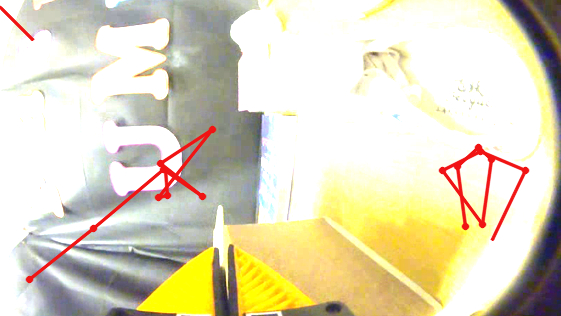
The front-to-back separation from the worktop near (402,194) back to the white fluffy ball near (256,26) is 251 mm.
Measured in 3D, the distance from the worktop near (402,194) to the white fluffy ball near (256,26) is 492 mm.
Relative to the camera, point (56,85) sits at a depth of 567 mm.
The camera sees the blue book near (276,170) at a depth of 505 mm.
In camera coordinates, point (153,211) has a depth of 816 mm.
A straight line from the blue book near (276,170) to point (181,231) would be 632 mm long.
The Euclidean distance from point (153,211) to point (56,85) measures 767 mm.
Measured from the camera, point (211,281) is 96 mm away.
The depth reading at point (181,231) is 867 mm.
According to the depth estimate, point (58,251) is 651 mm from the camera.
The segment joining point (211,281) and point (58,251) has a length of 1272 mm.
